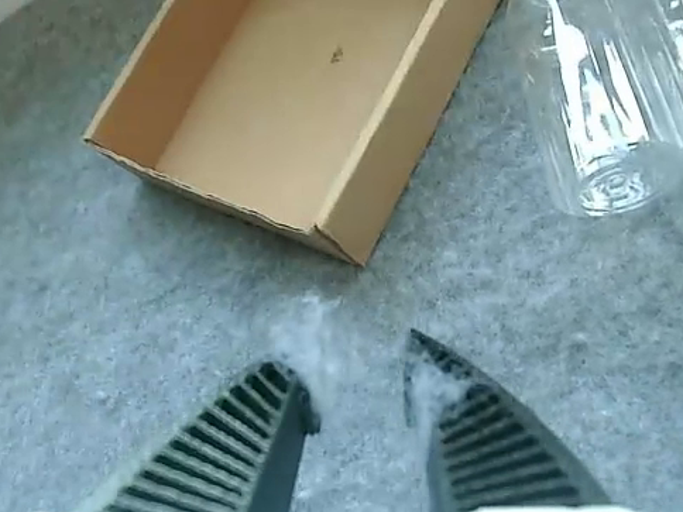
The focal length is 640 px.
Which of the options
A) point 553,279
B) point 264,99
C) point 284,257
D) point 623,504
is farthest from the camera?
point 264,99

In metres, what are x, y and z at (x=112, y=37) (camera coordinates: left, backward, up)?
(0.135, -0.374, 0.128)

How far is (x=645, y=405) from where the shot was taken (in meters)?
0.191

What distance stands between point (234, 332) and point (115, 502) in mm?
177

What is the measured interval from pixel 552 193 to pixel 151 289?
0.179m

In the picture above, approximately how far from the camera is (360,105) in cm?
27.3

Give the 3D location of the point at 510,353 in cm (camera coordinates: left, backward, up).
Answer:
(-5.6, -21.3, -3.2)

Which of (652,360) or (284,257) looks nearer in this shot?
(652,360)

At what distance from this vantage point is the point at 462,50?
0.819 ft

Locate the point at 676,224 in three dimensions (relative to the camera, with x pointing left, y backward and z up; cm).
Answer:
(-10.7, -20.3, 1.0)

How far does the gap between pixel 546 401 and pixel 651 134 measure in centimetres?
9.7

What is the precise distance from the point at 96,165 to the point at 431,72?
19.5 centimetres

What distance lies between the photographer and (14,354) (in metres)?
0.317

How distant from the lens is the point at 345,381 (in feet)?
0.772

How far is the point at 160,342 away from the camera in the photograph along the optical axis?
0.918 feet

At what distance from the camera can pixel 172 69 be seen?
1.041 feet

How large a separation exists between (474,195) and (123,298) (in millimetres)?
169

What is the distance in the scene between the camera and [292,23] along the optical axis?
30.9 centimetres

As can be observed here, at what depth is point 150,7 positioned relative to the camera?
0.366m

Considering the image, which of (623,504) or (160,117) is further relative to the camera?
(160,117)

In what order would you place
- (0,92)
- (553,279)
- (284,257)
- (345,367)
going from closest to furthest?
(553,279) < (345,367) < (284,257) < (0,92)
